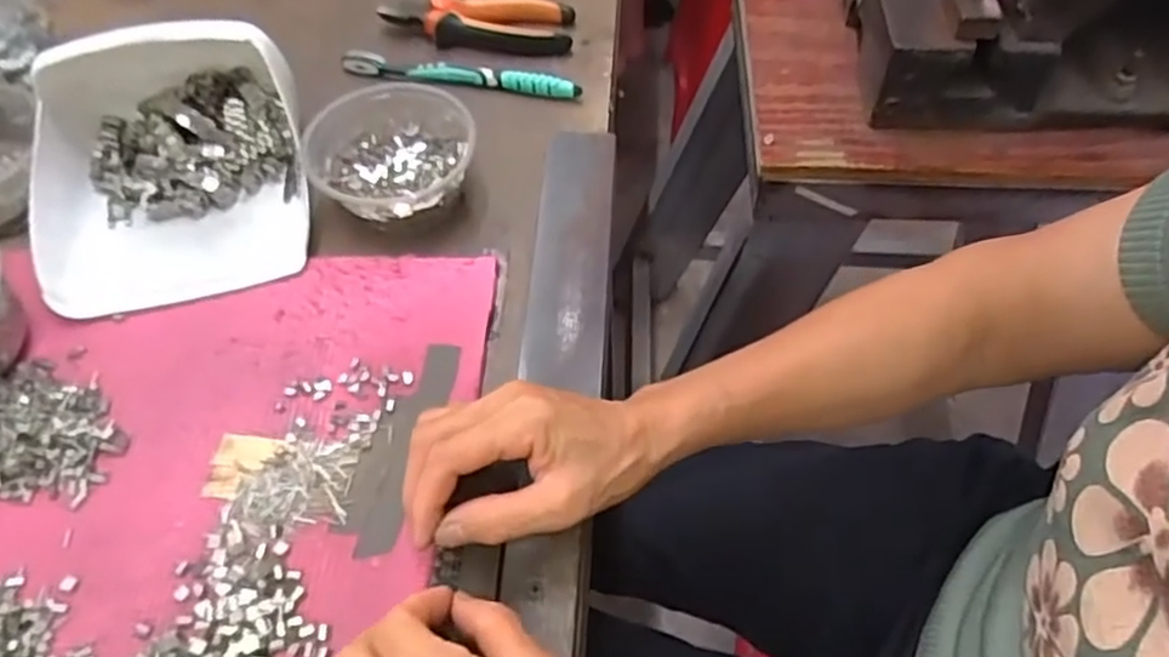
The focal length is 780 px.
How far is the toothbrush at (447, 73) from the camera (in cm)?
59.5
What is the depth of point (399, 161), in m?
0.49
